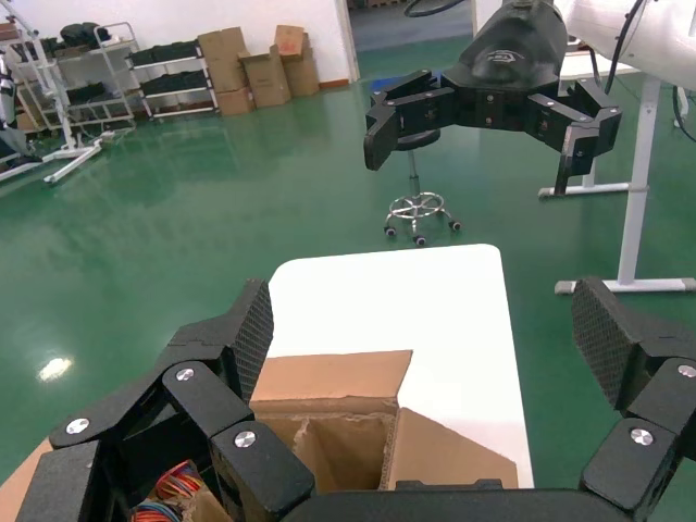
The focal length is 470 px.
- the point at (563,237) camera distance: 2.124 meters.
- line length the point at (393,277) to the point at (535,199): 1.742 meters.
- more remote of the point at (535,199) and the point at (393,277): The point at (535,199).
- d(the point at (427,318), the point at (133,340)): 1.808 meters.
